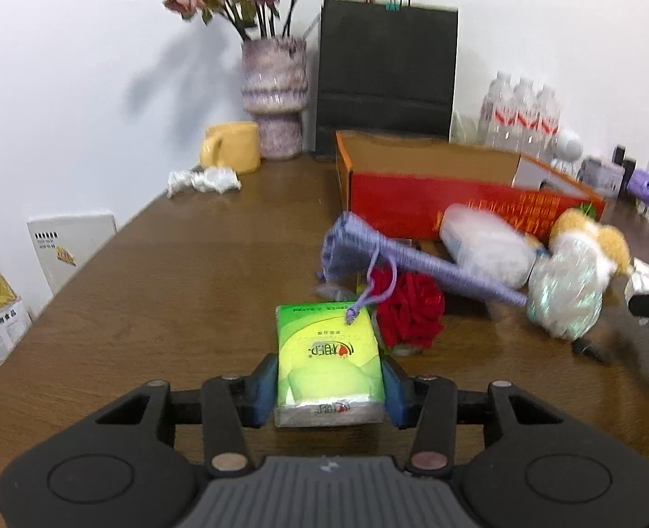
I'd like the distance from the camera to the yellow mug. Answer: about 20.8 inches
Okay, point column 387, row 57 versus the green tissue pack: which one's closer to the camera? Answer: the green tissue pack
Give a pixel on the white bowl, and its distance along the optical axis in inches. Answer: not in frame
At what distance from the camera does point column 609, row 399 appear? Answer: about 6.2 inches
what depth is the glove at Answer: no glove in view
